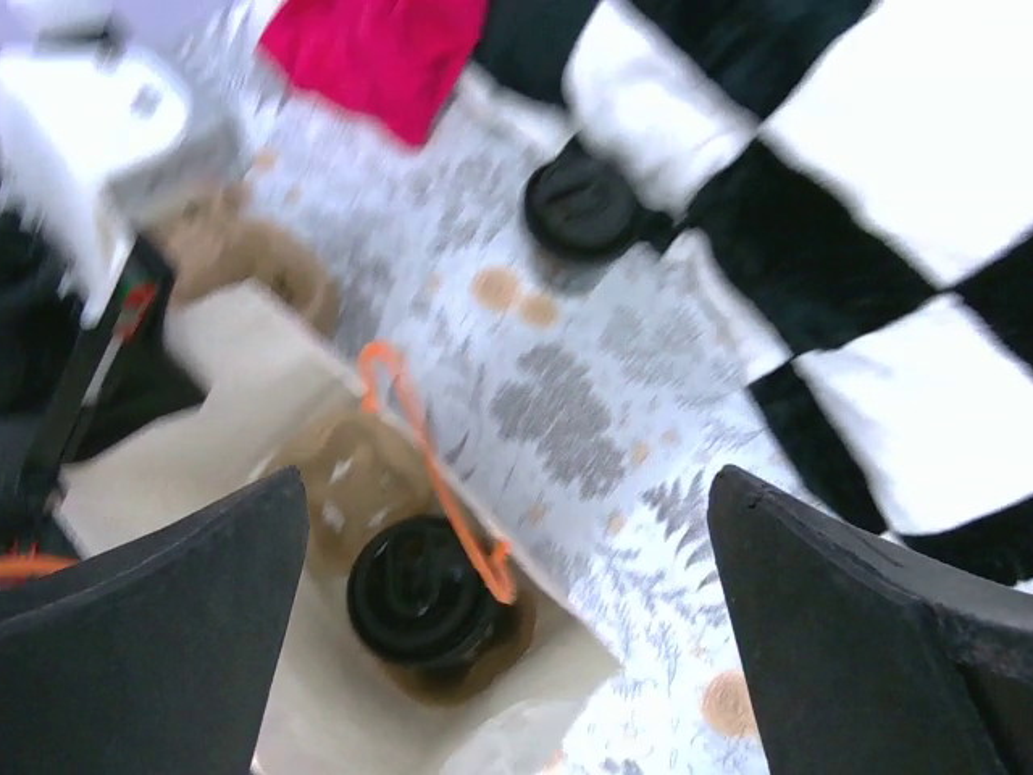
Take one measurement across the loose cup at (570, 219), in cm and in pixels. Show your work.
Physical size ≈ 8.6 cm
Edges: (526, 181), (616, 259)
Size in the image = √((616 − 526)² + (259 − 181)²) = 119 px
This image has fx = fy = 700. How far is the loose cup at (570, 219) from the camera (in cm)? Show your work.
Distance = focal length × physical size ÷ size in the image = 700 × 8.6 ÷ 119 = 50.6 cm
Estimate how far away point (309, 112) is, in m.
0.623
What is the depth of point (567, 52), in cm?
51.3
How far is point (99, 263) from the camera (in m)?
0.196
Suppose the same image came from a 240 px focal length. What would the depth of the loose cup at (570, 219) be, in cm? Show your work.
Distance = focal length × physical size ÷ size in the image = 240 × 8.6 ÷ 119 = 17.3 cm
